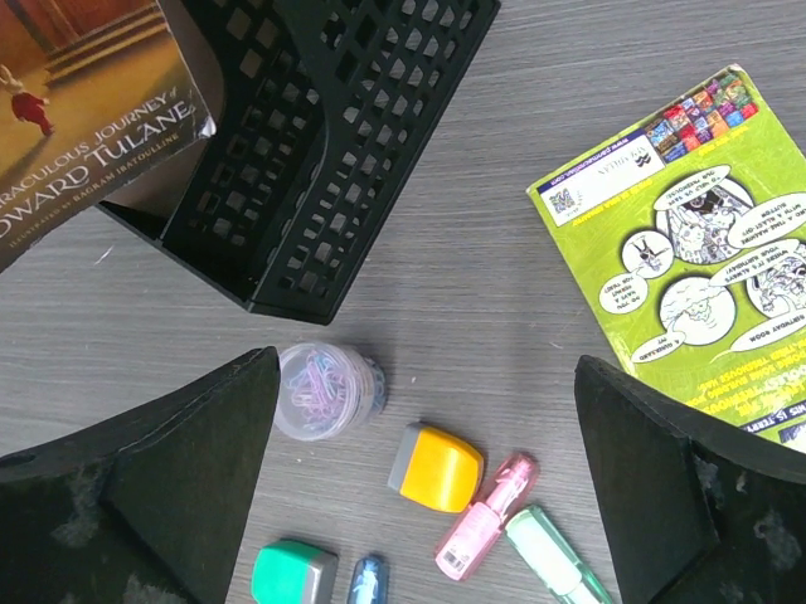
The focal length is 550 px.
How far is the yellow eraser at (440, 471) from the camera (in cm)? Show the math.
Real span ≈ 5.2 cm
Opposite edges: (397, 454), (476, 485)
Span in the image = √((476 - 397)² + (485 - 454)²) = 85 px
Distance from the camera = focal length · real span / span in the image = 550 · 5.2 / 85 = 33.6 cm
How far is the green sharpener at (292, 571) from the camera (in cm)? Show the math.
Real span ≈ 5.6 cm
Opposite edges: (253, 571), (335, 571)
Span in the image = 335 - 253 = 82 px
Distance from the camera = focal length · real span / span in the image = 550 · 5.6 / 82 = 37.6 cm
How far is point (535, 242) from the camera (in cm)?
34.9
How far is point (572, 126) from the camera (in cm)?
35.1
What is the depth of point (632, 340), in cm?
30.1
